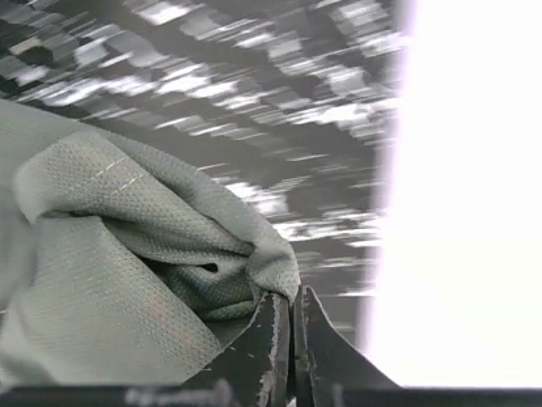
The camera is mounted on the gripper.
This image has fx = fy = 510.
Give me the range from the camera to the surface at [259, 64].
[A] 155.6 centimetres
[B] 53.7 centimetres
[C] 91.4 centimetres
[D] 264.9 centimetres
[B]
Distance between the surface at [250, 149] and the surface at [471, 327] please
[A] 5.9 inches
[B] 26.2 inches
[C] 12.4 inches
[C]
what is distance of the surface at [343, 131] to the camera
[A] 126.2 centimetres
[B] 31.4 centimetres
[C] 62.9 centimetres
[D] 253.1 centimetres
[C]
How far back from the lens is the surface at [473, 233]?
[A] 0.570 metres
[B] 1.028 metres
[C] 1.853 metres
[A]
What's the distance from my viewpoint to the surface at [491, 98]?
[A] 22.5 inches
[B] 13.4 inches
[A]
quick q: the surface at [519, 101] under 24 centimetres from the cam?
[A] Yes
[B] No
[B]
